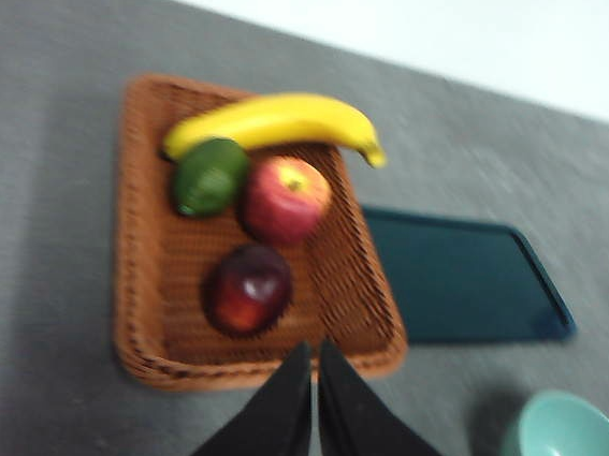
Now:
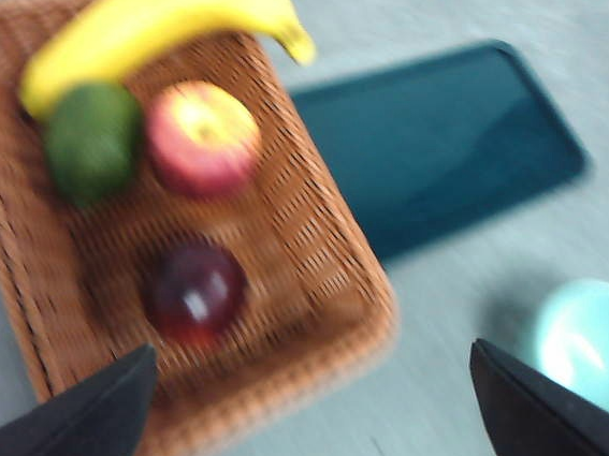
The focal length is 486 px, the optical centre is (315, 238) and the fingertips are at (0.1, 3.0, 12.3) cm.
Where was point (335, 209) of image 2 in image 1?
[374, 269]
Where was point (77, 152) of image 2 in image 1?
[201, 173]
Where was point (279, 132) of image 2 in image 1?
[341, 212]
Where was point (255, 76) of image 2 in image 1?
[334, 174]
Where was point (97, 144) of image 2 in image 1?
[216, 172]
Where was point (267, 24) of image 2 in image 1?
[356, 140]
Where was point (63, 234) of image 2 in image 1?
[163, 232]
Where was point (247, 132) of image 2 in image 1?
[324, 196]
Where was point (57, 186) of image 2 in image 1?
[175, 195]
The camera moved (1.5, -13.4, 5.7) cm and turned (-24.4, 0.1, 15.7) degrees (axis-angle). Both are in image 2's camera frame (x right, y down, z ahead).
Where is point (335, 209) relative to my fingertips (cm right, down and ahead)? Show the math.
In image 1: (374, 269)
Lens distortion: small
Without the rotation = (374, 269) rotated by (24.4, -0.1, -15.7) degrees = (354, 38)
Parallax in y = 38 - 209 = -171 px
Pixels from centre = 38 - 238 = -200 px
Depth = (focal length * move down - pixels from centre * move ahead) / parallax = (486 * (-13.4) - (-200) * 5.7) / (-171) = (-6512.4 - (-1140)) / (-171) = -5372.4 / (-171) = 31.4 cm
Right of the camera = (x - centre x) * depth / focal length = (335 - 315) * 31.4 / 486 = 1.3 cm
Down from the camera = (y - centre y) * depth / focal length = (209 - 238) * 31.4 / 486 = -1.9 cm
Offset = (right, down, depth) - fingertips = (1.3, -1.9, 31.4) - (0.1, 3.0, 12.3) = (1.2, -4.9, 19.1) cm
Would the fingertips close on that exact spot? no
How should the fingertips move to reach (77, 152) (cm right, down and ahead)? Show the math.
In image 1: (201, 173)
Lens distortion: small
Without the rotation = (201, 173) rotated by (24.4, -0.1, -15.7) degrees = (136, -21)
Parallax in y = -21 - 152 = -173 px
Pixels from centre = -21 - 238 = -259 px
Depth = (focal length * move down - pixels from centre * move ahead) / parallax = (486 * (-13.4) - (-259) * 5.7) / (-173) = (-6512.4 - (-1476.3)) / (-173) = -5036.1 / (-173) = 29.1 cm
Right of the camera: about -14.1 cm
Down from the camera: about -5.1 cm
Offset = (right, down, depth) - fingertips = (-14.1, -5.1, 29.1) - (0.1, 3.0, 12.3) = (-14.2, -8.1, 16.8) cm
Would the fingertips close on that exact spot? no
